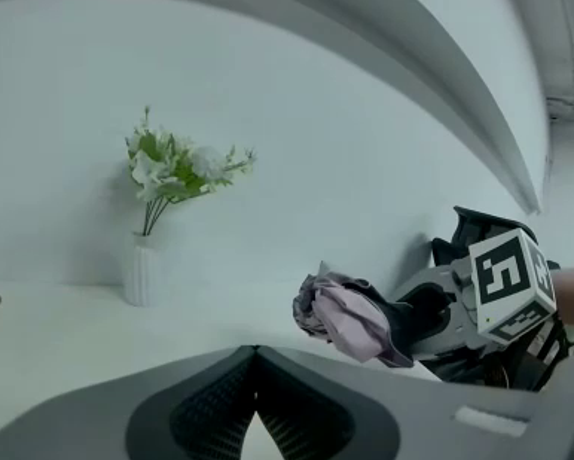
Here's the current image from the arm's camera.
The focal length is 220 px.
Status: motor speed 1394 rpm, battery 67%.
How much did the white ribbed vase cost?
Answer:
I can't tell the vase's price from a photo.
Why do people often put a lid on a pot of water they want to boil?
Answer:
The lid keeps heat in, so the water boils sooner.
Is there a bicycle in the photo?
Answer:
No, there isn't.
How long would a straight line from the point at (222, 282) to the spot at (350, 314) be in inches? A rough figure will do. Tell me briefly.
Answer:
They're about 13 in apart.
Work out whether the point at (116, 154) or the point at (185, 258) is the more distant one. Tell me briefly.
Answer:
I think the point at (185, 258).
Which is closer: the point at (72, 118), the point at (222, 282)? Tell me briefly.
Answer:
The point at (72, 118), by the look of it.
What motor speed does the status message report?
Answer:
The motor speed is reported as 1394 rpm.
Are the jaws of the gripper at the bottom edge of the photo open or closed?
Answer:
They look closed at the tips.
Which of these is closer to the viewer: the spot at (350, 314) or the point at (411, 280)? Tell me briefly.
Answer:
That would be the spot at (350, 314).
